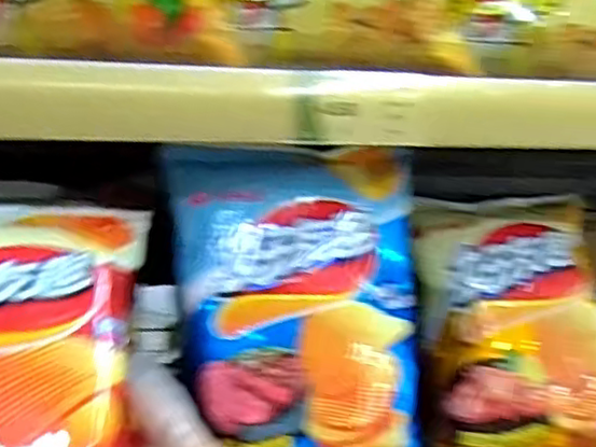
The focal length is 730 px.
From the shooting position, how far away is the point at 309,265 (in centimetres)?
39.0

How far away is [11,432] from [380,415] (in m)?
0.180

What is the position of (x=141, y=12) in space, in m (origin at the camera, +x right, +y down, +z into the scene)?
(-0.078, -0.106, 0.375)

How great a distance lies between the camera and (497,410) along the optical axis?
398 mm

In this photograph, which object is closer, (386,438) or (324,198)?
(386,438)

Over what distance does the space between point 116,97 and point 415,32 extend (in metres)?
0.159

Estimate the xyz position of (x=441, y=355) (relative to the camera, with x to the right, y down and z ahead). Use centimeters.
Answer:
(8.4, 7.8, 42.6)

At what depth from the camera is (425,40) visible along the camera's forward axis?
1.291ft

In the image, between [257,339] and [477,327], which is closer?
[257,339]

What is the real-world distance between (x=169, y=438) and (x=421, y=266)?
8.56 inches

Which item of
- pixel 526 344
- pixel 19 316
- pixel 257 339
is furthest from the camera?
pixel 526 344

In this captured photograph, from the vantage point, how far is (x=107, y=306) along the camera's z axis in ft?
1.103

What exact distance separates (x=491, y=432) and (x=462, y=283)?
8.6 cm

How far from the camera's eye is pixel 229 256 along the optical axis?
38.7 centimetres

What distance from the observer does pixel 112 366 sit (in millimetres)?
319

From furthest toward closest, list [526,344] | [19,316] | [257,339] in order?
1. [526,344]
2. [257,339]
3. [19,316]

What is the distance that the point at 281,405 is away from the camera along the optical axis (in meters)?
0.365

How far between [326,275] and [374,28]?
0.134 m

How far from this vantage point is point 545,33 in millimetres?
414

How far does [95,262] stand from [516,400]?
0.775 ft

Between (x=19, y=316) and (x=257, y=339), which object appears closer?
(x=19, y=316)

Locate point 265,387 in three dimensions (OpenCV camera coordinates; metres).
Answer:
(-0.016, 0.083, 0.366)

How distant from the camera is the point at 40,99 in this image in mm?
344
